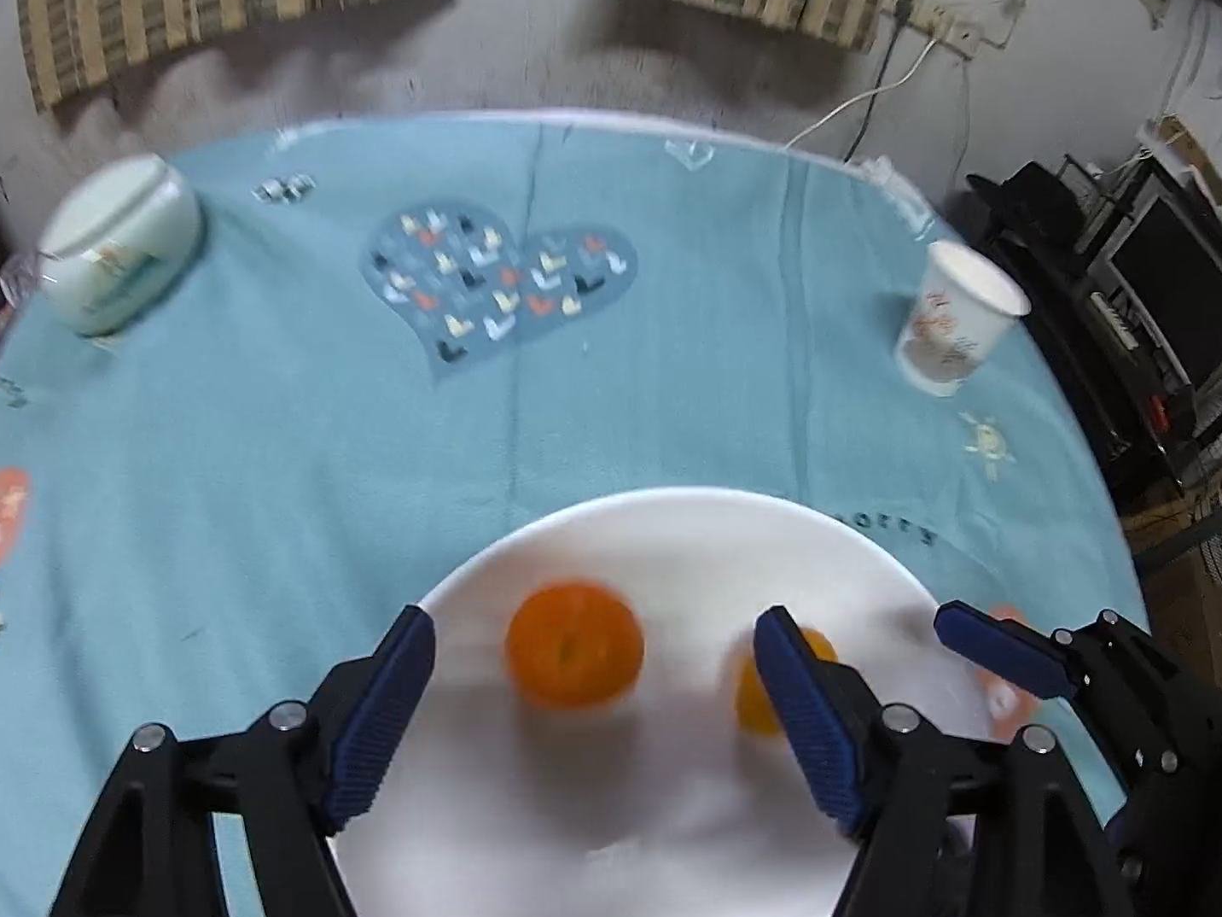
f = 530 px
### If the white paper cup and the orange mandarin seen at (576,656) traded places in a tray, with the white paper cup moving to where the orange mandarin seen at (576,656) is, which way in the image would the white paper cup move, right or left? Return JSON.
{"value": "left"}

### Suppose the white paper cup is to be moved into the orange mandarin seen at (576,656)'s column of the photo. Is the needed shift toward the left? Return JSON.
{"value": "yes"}

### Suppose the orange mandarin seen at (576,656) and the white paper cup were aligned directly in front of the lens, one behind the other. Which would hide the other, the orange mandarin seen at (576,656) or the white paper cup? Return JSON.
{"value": "the orange mandarin"}

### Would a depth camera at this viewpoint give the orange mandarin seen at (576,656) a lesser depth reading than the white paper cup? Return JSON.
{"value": "yes"}

